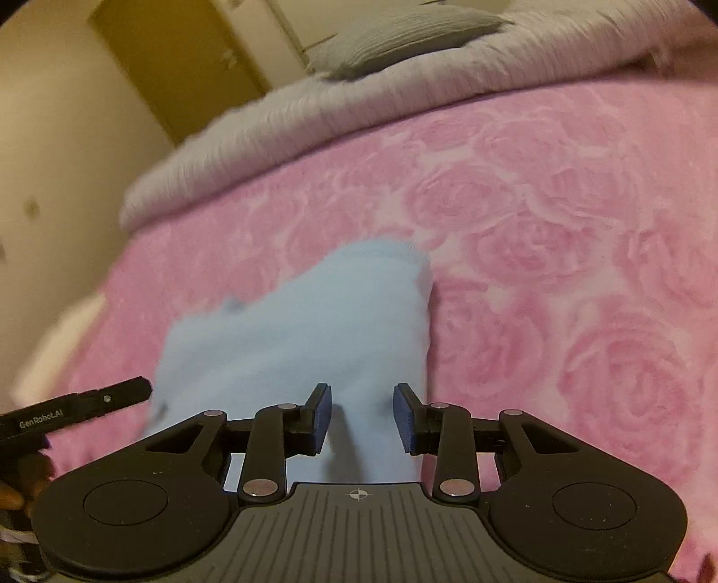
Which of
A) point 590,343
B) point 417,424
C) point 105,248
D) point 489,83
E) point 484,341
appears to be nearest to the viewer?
point 417,424

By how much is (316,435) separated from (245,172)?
2.158 feet

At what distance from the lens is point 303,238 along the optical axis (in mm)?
345

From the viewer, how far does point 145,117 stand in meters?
1.487

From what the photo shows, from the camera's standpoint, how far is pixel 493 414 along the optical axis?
14.2 cm

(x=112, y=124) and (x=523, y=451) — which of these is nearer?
(x=523, y=451)

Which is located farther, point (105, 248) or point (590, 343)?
point (105, 248)

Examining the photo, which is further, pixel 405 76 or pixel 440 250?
pixel 405 76

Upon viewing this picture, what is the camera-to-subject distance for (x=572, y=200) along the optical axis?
0.200 metres

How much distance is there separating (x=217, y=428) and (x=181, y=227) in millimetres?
679

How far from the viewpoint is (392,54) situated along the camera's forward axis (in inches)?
18.26

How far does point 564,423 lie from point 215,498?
14.5 cm

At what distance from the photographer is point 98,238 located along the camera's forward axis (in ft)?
4.182

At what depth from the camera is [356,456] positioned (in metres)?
0.121

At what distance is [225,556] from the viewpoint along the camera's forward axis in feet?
0.119

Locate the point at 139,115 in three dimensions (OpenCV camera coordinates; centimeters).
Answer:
(-122.0, -111.7, 145.1)

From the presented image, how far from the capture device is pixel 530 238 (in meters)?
0.200

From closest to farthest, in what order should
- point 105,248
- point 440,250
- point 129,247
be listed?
point 440,250, point 129,247, point 105,248

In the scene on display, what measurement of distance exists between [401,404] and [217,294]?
0.295m

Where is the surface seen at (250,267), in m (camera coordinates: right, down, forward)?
(-0.104, -0.037, 0.358)

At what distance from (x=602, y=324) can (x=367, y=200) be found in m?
0.260

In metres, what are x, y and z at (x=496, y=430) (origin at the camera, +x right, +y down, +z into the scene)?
(0.042, 0.035, 0.078)

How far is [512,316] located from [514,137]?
0.795 feet
